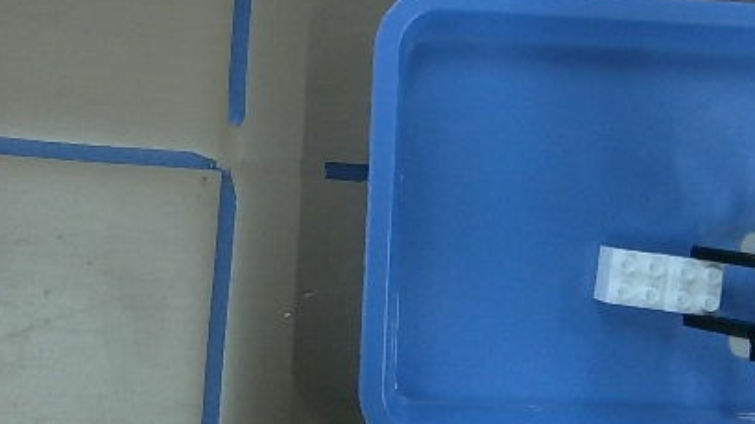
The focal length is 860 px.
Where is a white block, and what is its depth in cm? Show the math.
Position in the image: (665, 282)
Edge pixels: (596, 273), (720, 290)
Apparent span = √((720 - 596)² + (290 - 273)²) = 125 px
Real span ≈ 7.1 cm
Distance from the camera = focal length · real span / apparent span = 860 · 7.1 / 125 = 48.8 cm
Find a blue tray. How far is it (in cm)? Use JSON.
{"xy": [551, 126], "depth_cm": 51.8}
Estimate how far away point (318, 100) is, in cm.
51.6
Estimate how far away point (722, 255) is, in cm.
49.7
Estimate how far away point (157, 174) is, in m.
0.512
